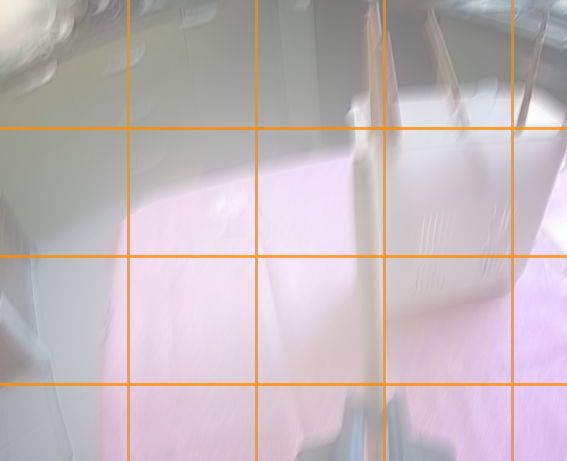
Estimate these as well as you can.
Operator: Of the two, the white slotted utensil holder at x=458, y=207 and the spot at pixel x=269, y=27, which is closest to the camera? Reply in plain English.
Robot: Between the white slotted utensil holder at x=458, y=207 and the spot at pixel x=269, y=27, the one closer to the camera is the white slotted utensil holder at x=458, y=207.
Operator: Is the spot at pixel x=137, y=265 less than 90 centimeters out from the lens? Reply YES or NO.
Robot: YES
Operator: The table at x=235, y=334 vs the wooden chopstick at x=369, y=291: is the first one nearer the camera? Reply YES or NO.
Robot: NO
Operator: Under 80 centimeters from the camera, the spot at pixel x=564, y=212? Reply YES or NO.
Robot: YES
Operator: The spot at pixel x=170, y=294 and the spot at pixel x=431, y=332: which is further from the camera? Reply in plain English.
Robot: Comparing the spot at pixel x=431, y=332 and the spot at pixel x=170, y=294, the more distant object is the spot at pixel x=170, y=294.
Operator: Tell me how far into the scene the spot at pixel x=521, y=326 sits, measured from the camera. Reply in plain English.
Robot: The distance from the camera to the spot at pixel x=521, y=326 is 30.6 centimeters.
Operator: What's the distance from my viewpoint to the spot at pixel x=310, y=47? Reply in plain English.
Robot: From where the picture was taken, the spot at pixel x=310, y=47 is about 156.2 centimeters away.
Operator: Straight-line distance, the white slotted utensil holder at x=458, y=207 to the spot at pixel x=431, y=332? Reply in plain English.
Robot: Measured point to point, the white slotted utensil holder at x=458, y=207 and the spot at pixel x=431, y=332 are 10.7 centimeters apart.
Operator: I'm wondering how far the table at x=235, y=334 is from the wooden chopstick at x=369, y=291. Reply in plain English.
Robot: The wooden chopstick at x=369, y=291 and the table at x=235, y=334 are 24.2 centimeters apart.
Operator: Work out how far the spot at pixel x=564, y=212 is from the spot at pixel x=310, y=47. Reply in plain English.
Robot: The spot at pixel x=564, y=212 and the spot at pixel x=310, y=47 are 135.7 centimeters apart.
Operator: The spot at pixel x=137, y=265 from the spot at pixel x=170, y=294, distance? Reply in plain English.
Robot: The vector from the spot at pixel x=137, y=265 to the spot at pixel x=170, y=294 has a length of 6.6 centimeters.
